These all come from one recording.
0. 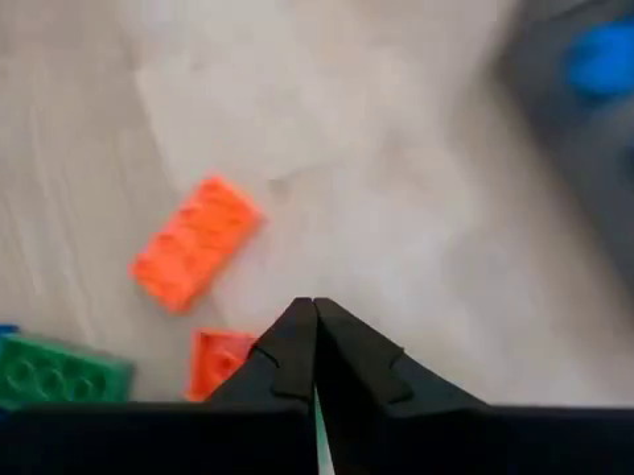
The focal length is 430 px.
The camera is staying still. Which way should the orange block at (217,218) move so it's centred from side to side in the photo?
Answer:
Right
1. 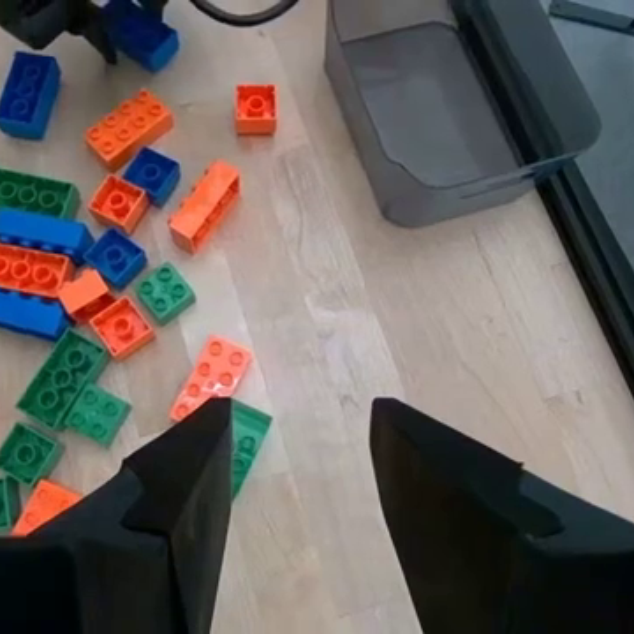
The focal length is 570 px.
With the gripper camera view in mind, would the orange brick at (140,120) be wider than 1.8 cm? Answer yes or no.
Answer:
Yes
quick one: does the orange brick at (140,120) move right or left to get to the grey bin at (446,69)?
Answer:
Right
